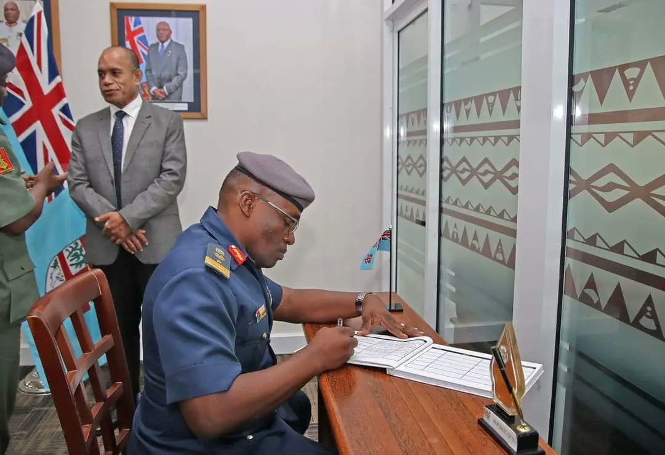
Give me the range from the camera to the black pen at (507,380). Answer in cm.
It's about 166.4 cm away.
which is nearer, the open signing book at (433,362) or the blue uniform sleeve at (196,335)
The blue uniform sleeve, it seems.
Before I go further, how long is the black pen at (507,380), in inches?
6.3 in end to end.
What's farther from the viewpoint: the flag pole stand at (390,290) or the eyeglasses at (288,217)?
The flag pole stand, it's more distant.
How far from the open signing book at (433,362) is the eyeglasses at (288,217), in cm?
Roughly 48.2 cm in a straight line.
